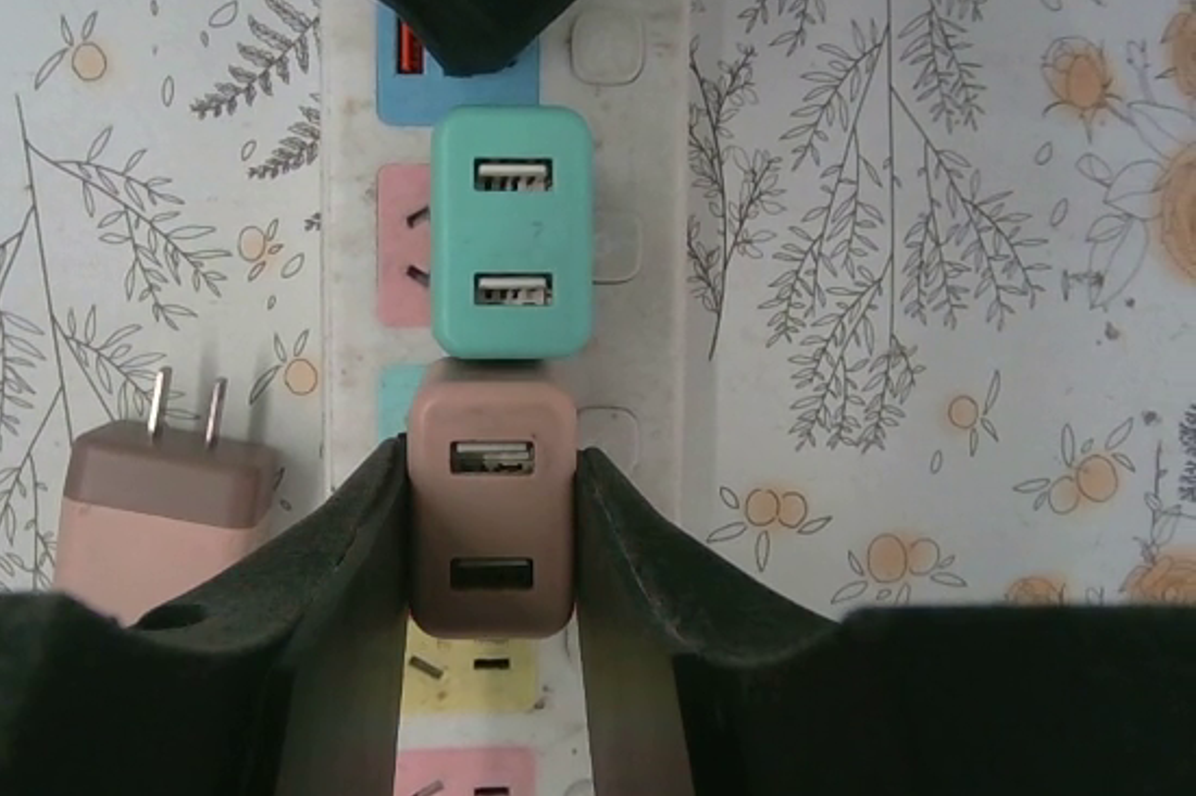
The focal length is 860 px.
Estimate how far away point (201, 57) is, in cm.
20.2
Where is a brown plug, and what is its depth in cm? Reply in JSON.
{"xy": [164, 507], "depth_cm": 18.1}
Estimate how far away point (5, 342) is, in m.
0.203
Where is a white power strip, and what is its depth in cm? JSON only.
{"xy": [627, 25], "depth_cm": 17.9}
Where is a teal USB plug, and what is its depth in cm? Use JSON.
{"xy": [512, 166], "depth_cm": 13.1}
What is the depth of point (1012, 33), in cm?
21.7
